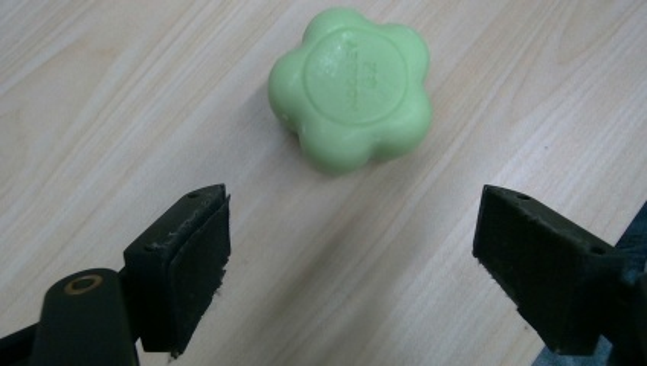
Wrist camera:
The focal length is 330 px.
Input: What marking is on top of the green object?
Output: It has a circular outline with faint lettering inside.
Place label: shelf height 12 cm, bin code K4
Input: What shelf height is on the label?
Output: 12 cm
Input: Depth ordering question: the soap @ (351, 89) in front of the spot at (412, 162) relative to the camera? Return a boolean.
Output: True
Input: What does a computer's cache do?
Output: It keeps recently or often used data close at hand so it can be reached faster.
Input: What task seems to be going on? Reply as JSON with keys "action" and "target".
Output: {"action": "reaching to grasp", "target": "green flower-shaped object"}
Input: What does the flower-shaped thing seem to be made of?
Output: Soap, by its look
